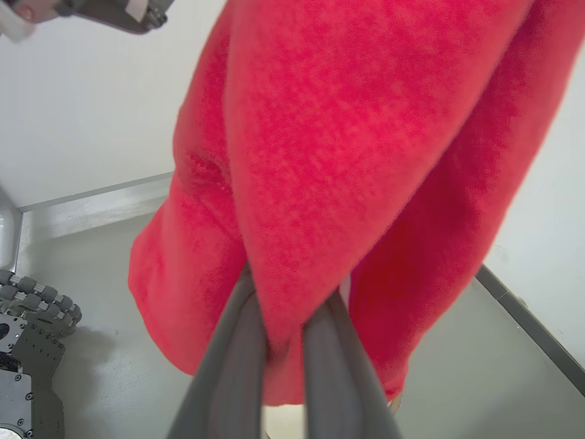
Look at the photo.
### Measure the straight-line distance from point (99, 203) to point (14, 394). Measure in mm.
534 mm.

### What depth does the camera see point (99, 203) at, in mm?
781 mm.

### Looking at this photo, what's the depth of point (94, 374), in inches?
20.1 in.

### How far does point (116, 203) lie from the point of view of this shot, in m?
0.792 m.

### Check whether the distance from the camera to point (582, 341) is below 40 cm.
No.

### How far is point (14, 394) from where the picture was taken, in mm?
352 mm.

